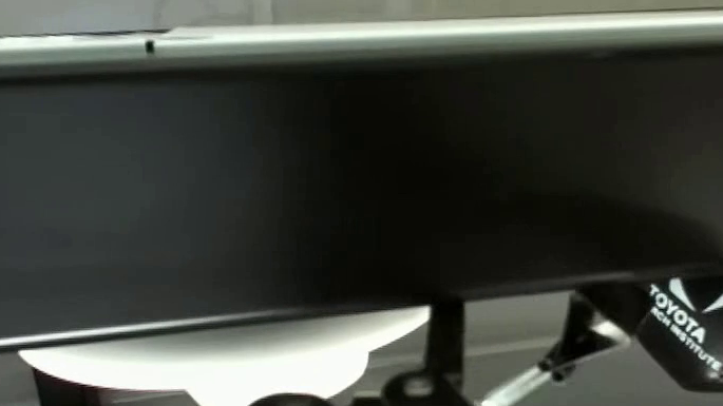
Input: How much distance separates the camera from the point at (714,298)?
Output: Somewhere near 193 millimeters.
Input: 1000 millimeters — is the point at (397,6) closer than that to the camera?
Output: Yes.
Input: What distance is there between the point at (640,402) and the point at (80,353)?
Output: Around 458 millimeters.
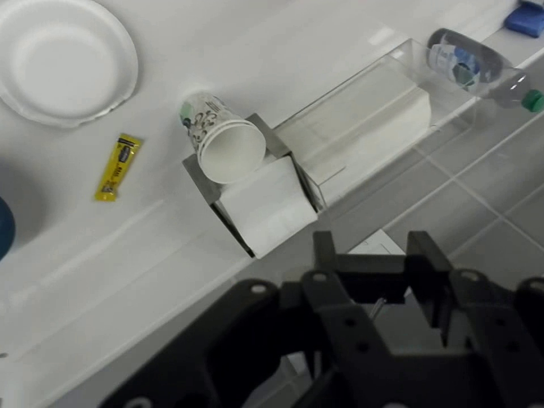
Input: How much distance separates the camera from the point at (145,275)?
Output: Somewhere near 748 millimeters.
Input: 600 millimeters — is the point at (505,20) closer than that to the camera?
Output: No.
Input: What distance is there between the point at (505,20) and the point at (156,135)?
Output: Around 695 millimeters.
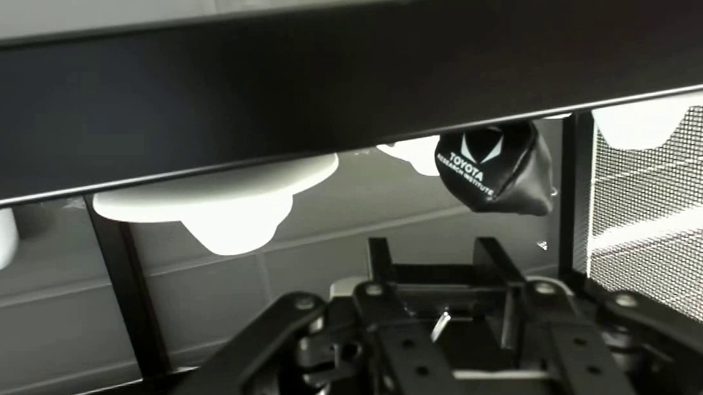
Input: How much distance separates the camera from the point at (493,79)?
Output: Somewhere near 174 millimeters.
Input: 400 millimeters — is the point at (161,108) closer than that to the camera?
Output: Yes.
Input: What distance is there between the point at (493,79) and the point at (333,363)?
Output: Around 116 millimeters.
